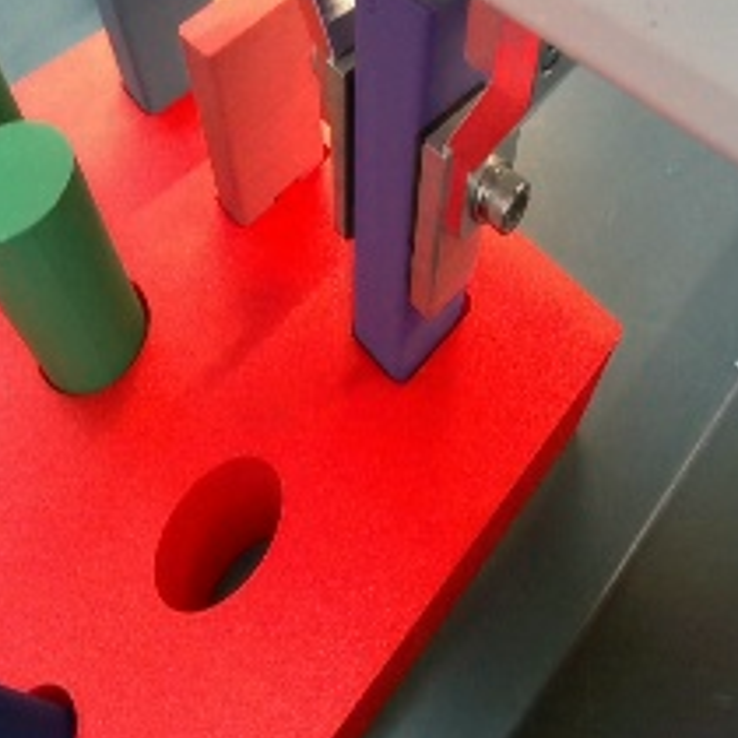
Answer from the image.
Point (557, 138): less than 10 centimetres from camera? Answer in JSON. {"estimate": false}
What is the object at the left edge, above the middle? A green cylindrical peg
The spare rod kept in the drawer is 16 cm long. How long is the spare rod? 16 cm
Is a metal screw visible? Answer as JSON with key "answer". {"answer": "yes"}
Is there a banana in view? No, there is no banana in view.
